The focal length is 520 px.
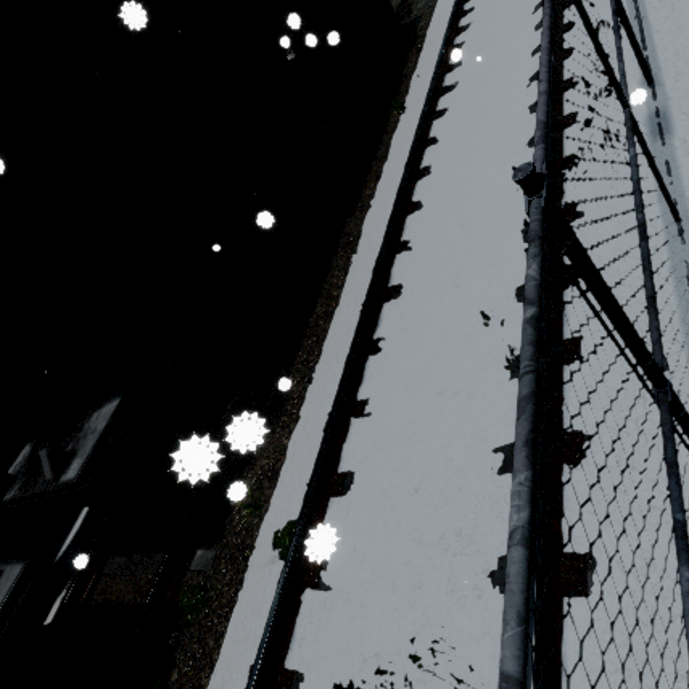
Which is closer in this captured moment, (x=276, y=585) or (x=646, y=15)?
(x=276, y=585)

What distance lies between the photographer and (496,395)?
380 centimetres

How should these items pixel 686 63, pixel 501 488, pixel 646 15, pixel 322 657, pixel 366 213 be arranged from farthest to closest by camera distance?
pixel 366 213, pixel 646 15, pixel 686 63, pixel 322 657, pixel 501 488

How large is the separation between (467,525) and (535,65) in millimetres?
6143

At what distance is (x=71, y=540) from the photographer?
28.3 ft

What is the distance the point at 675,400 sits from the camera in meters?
1.92

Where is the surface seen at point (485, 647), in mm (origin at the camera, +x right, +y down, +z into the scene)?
(790, 1689, 2742)

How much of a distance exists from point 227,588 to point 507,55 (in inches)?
311

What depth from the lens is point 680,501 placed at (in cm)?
161

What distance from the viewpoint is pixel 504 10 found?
346 inches

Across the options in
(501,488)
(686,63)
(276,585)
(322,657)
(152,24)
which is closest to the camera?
(501,488)

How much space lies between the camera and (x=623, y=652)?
2242 millimetres

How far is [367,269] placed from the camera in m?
6.69

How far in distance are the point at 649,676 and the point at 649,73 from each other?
5.02 meters

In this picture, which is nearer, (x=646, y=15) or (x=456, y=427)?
(x=456, y=427)

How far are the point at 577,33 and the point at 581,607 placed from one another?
6749 millimetres

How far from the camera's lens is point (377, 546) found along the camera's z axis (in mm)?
3746

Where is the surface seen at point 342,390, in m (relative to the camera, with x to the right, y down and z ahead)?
(0.00, 0.45, 4.96)

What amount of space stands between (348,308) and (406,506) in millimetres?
3196

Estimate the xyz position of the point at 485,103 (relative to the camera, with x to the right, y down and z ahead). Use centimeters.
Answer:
(198, -332, 710)

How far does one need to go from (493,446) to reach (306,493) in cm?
170

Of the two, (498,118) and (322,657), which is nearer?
(322,657)

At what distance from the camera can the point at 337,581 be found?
3809 mm
